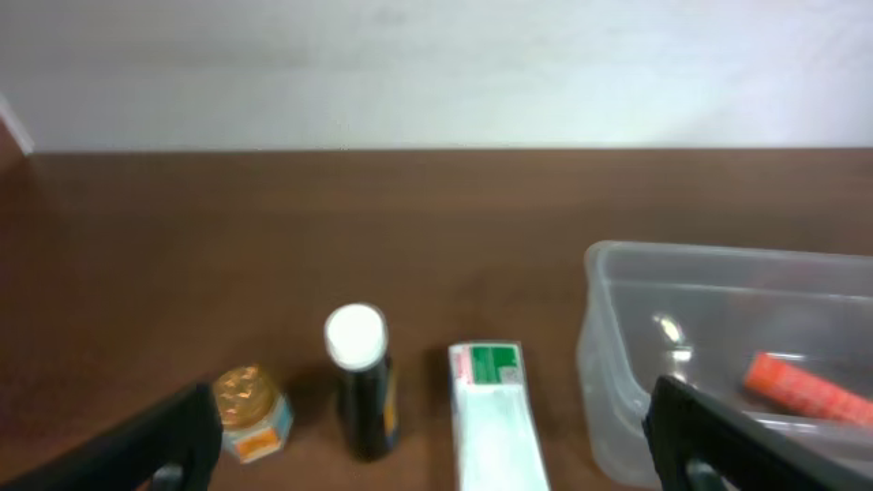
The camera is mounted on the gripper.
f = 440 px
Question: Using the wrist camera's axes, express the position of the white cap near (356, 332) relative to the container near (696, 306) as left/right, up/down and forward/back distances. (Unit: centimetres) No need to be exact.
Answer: left by 24, down by 0, back by 10

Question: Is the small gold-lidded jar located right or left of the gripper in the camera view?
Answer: left

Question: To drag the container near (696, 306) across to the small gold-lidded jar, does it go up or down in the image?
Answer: down

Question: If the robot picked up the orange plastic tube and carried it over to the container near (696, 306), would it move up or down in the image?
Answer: up

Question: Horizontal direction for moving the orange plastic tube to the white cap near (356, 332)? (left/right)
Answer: left

